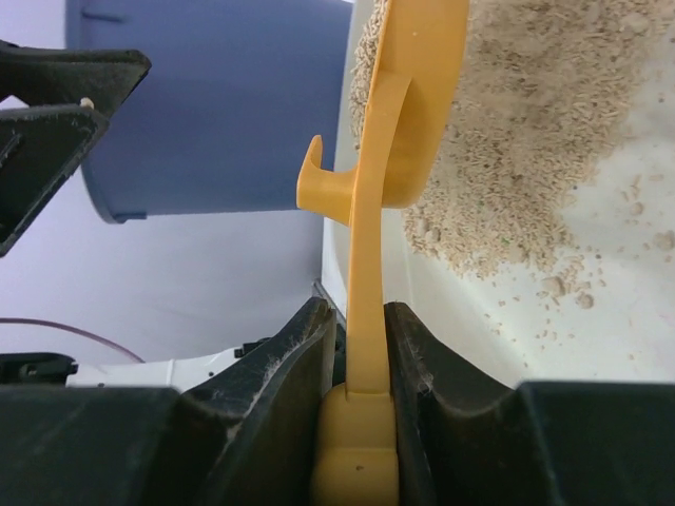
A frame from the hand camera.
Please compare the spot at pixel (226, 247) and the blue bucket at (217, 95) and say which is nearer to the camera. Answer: The blue bucket at (217, 95)
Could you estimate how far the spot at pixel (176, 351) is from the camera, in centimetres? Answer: 86.4 centimetres
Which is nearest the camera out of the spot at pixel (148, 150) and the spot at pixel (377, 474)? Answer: The spot at pixel (377, 474)
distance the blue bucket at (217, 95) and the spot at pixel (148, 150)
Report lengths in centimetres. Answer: 6.8 centimetres
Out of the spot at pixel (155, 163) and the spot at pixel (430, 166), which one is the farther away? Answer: The spot at pixel (155, 163)
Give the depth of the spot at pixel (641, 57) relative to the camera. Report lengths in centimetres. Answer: 17.8 centimetres
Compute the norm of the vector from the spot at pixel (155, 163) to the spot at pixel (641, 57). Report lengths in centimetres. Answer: 33.1 centimetres
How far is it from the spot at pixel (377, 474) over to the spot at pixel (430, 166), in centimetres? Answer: 11.5 centimetres
